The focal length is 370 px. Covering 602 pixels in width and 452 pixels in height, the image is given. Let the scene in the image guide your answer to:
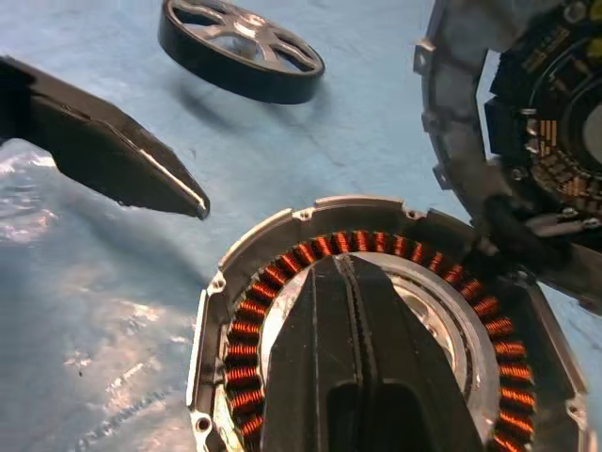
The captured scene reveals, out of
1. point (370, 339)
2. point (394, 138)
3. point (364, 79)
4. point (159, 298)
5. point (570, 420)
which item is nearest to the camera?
point (370, 339)

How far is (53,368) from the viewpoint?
110 millimetres

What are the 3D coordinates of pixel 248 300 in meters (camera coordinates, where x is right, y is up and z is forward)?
(-0.014, -0.022, 0.104)

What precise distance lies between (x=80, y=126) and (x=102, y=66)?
125 millimetres

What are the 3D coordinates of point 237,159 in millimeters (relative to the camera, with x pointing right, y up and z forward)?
(-29, 31, 176)

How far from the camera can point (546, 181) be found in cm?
9.4

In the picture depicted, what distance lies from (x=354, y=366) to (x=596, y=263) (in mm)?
75

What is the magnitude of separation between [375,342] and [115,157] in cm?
8.8

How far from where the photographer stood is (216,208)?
0.16m

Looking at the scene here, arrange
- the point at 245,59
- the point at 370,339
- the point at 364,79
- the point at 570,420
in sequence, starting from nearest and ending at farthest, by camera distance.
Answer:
the point at 370,339, the point at 570,420, the point at 245,59, the point at 364,79

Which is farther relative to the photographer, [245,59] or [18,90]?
[245,59]

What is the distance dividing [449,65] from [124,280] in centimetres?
12.3

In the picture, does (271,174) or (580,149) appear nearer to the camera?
(580,149)

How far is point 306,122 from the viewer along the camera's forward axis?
7.93 inches

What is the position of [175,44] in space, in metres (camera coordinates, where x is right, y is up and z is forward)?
(-0.059, 0.086, 0.176)

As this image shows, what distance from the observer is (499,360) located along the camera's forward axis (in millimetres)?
103

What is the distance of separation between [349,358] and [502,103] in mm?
75

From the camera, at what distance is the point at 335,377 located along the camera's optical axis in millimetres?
58

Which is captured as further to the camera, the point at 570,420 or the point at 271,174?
the point at 271,174

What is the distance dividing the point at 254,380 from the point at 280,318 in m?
0.02

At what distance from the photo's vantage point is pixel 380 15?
0.986 ft

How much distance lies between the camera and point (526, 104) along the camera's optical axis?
0.09 meters

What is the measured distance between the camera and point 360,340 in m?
0.07
